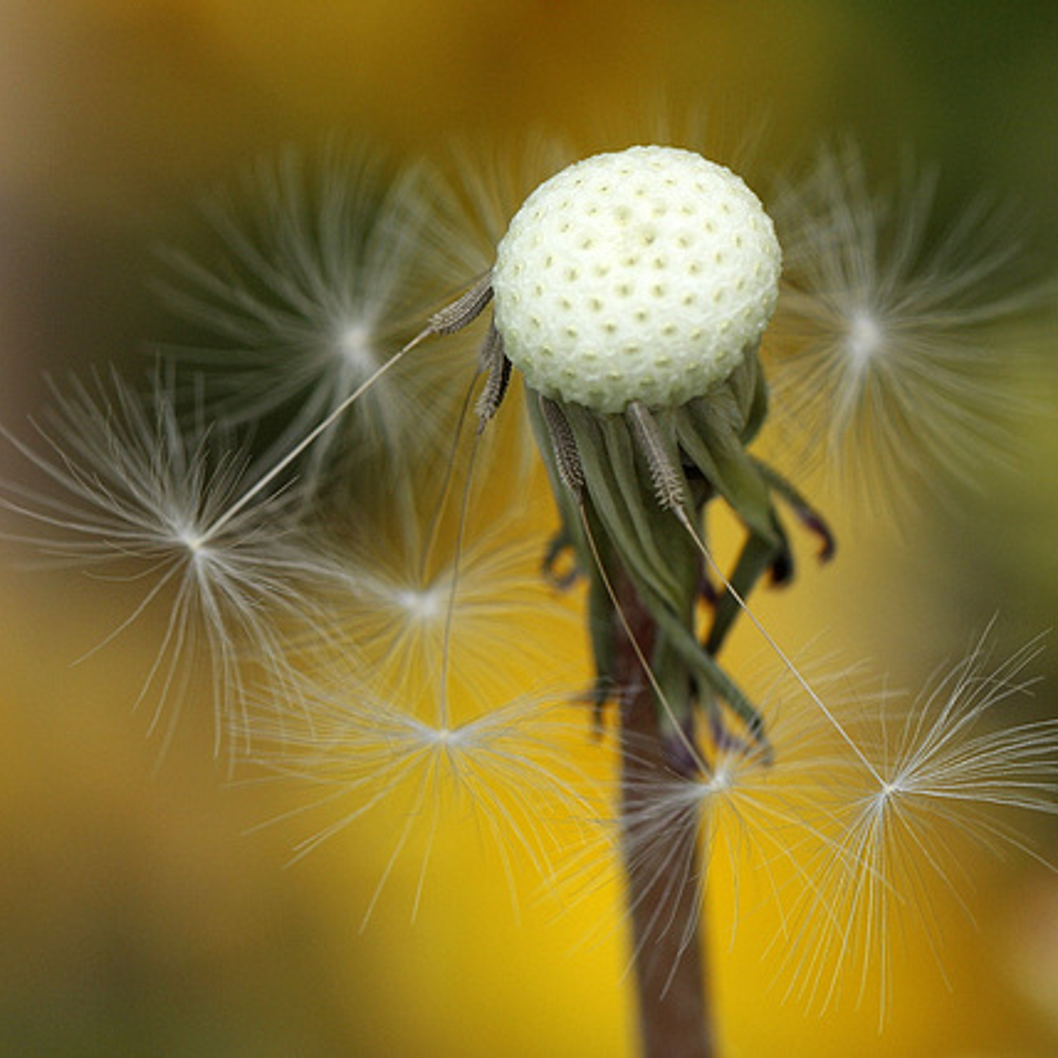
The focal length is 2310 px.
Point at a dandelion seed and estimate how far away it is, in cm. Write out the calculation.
Location: (169, 540)
Edge pixels: (55, 391), (283, 683)
Span in pixels = √((283 − 55)² + (683 − 391)²) = 370 px
True span ≈ 1.0 cm
Depth = focal length × true span ÷ span in pixels = 2310 × 1.0 ÷ 370 = 6.2 cm
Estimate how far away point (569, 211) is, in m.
0.052
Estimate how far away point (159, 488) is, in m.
0.065
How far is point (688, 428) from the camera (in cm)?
5.4
